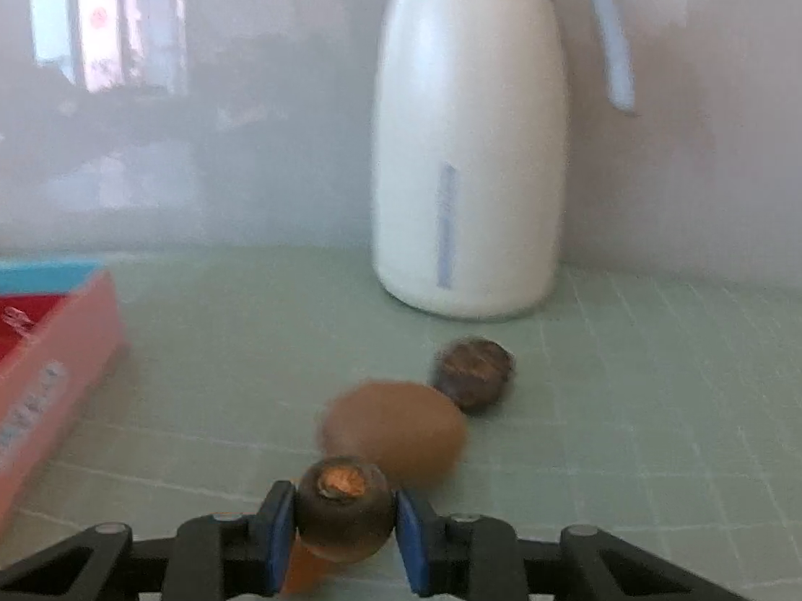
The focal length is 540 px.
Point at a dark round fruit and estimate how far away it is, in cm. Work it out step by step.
Location: (473, 370)
Edges: (444, 347), (502, 395)
Size in pixels = sqrt((502 - 444)^2 + (395 - 347)^2) = 75 px
Real size: about 3.8 cm
Distance from the camera = focal length * real size / size in pixels = 540 * 3.8 / 75 = 27.4 cm
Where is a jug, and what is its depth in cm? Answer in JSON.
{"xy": [468, 155], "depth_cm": 28.7}
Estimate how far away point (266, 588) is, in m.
0.09
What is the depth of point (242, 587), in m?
0.09
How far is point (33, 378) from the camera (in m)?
0.23
